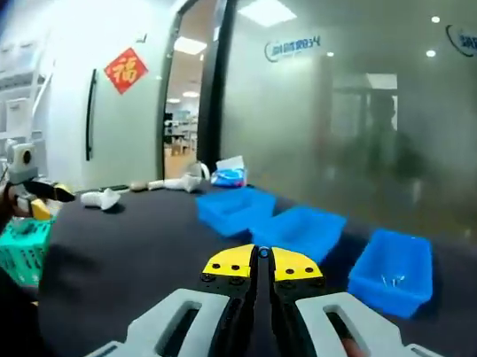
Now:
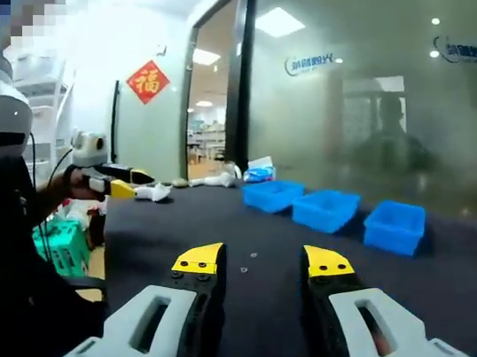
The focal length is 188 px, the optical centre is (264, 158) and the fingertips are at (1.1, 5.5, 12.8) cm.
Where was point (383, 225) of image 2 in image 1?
[377, 282]
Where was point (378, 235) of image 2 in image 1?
[369, 292]
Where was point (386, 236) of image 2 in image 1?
[380, 296]
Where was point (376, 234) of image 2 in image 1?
[365, 289]
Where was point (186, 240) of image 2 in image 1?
[121, 263]
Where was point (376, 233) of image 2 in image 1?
[365, 288]
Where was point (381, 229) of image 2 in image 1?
[375, 289]
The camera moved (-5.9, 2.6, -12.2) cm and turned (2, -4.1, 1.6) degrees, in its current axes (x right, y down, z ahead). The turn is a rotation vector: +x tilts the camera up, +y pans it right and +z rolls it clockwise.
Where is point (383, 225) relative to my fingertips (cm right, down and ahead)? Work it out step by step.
Same point in image 1: (377, 282)
Lens distortion: too large to triangulate
Depth by eye ≈ 27.1 cm
Right of the camera ≈ 21.3 cm
Down from the camera ≈ 12.0 cm
From the fingertips = (right, down, depth) − fingertips = (21.3, 12.0, 27.1) − (1.1, 5.5, 12.8) = (20.2, 6.5, 14.3) cm
Is that point where the fingertips would close? no
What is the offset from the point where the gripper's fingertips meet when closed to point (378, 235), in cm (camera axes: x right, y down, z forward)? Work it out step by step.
Same point in image 1: (369, 292)
Lens distortion: too large to triangulate
Depth by eye ≈ 27.9 cm
Right of the camera ≈ 21.0 cm
Down from the camera ≈ 14.2 cm
From the fingertips = (right, down, depth) − fingertips = (21.0, 14.2, 27.9) − (1.1, 5.5, 12.8) = (19.9, 8.7, 15.1) cm
Is that point where the fingertips would close? no
